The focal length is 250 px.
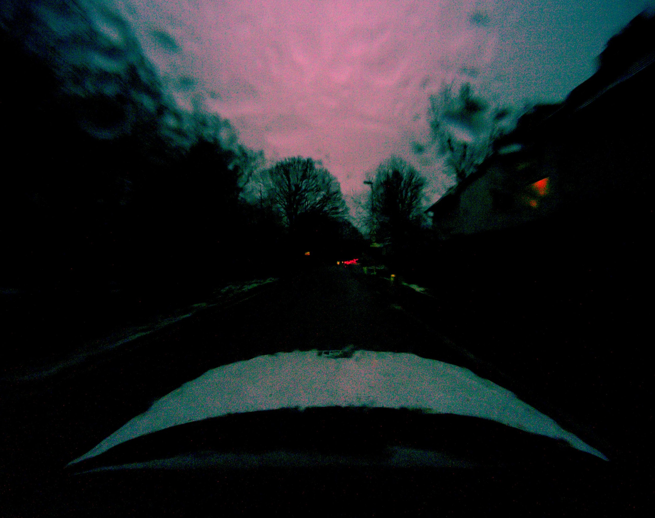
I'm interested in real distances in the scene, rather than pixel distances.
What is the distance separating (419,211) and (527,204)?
1107cm

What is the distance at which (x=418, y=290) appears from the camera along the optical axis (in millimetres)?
10476

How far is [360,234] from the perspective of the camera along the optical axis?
797 inches

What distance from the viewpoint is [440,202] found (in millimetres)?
14840

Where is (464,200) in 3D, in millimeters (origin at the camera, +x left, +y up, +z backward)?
(-7198, 3084, -13368)

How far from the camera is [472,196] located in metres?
13.4

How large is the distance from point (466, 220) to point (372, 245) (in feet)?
26.0

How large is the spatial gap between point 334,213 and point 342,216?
6171 mm

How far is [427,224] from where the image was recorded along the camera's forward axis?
24.4 metres

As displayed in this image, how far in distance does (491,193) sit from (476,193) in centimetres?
82

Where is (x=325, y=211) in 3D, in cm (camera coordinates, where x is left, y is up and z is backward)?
(101, 691, -3713)

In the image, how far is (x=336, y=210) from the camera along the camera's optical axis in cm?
3639

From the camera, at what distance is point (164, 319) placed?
652 centimetres

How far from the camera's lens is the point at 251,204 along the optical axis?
21.4 metres

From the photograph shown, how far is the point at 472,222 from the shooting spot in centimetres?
1329

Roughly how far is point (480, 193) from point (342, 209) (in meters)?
28.6

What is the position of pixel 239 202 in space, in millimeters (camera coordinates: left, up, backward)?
(6043, 3569, -16065)
